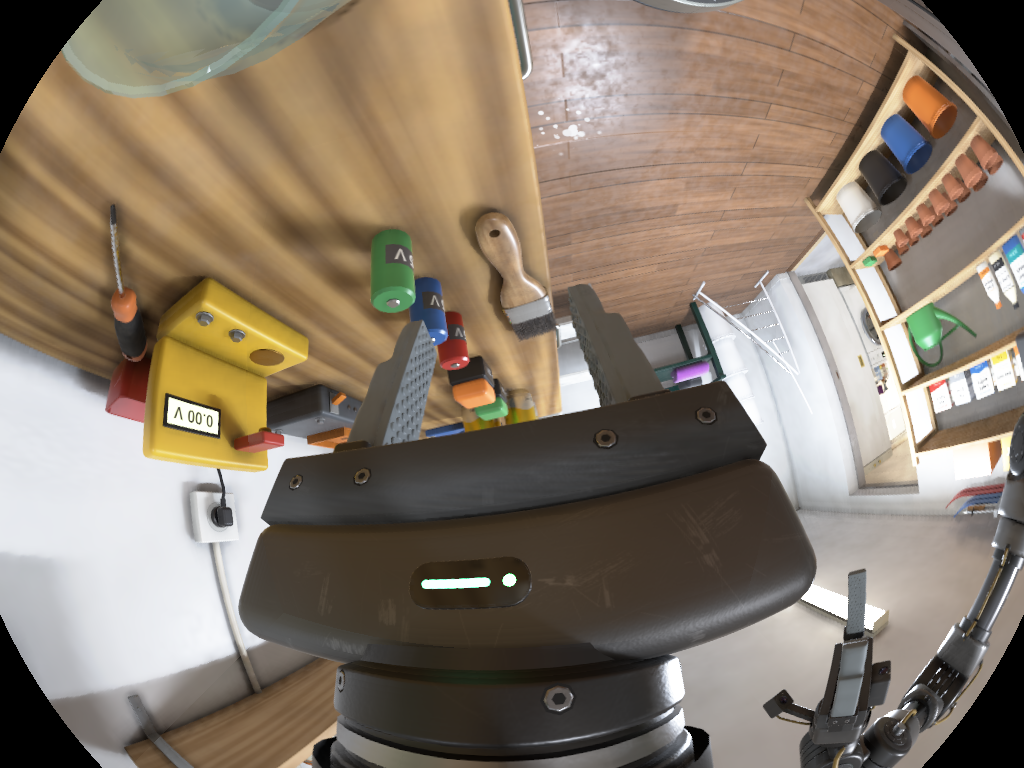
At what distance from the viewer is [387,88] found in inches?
4.70

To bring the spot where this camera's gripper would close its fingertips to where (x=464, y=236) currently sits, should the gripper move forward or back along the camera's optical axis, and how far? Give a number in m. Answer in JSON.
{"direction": "forward", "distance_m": 0.102}

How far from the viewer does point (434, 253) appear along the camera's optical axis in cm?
26.3

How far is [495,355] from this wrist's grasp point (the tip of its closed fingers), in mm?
356

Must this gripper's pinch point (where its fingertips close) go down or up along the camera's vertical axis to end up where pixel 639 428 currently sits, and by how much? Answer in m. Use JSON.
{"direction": "down", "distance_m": 0.037}

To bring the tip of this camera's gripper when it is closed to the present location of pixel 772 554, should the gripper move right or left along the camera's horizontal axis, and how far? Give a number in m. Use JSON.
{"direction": "right", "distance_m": 0.044}

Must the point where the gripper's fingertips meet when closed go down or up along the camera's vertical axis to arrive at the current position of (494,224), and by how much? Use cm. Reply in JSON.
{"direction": "up", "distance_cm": 8.8}

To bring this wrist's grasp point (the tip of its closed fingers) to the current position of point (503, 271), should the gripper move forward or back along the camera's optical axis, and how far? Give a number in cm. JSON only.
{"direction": "forward", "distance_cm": 13.7}

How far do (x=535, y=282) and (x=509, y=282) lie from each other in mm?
30

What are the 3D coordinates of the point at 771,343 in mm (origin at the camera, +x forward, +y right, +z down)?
(2534, 2458, -384)

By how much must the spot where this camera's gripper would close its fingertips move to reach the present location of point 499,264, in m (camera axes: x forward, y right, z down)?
(0.125, -0.005, -0.073)

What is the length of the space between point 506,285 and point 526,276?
2.1 centimetres

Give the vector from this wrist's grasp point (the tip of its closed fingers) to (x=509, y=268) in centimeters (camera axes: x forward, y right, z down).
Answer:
(13.4, 0.4, -7.2)

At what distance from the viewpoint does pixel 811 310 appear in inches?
80.79

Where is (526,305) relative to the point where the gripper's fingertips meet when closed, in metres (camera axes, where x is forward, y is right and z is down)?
(0.199, 0.021, -0.054)

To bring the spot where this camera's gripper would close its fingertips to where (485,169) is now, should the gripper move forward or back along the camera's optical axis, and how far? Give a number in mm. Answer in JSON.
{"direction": "forward", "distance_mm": 42}

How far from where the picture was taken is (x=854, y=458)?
1.68 meters

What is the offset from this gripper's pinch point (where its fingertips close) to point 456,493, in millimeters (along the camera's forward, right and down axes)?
(-92, -4, 48)

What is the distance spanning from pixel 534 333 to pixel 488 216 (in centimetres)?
21.0

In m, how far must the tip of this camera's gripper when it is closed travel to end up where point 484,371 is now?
0.33
